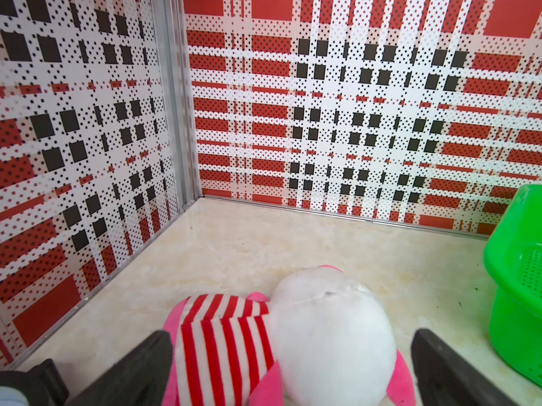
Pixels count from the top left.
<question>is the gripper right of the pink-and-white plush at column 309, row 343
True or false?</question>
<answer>False.</answer>
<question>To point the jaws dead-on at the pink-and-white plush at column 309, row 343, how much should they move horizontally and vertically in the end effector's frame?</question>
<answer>You'd move 0.6 inches to the right and 3.1 inches down.</answer>
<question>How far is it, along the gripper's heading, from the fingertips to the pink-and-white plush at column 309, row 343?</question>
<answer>Close to 2.1 inches.</answer>
